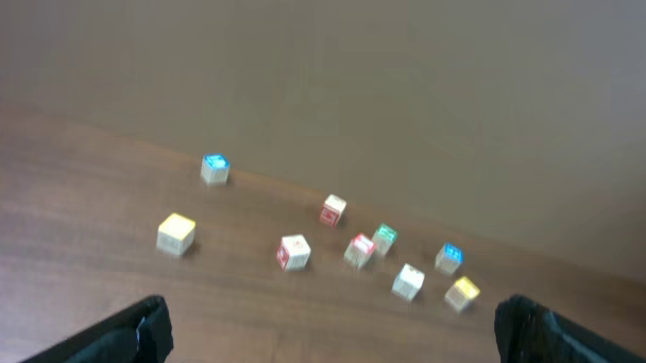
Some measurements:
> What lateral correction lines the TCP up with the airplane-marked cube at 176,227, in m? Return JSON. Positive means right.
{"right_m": -0.184}
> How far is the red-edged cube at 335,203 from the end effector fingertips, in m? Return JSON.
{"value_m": 0.446}
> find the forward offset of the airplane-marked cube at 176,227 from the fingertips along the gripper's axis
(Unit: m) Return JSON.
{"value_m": 0.260}
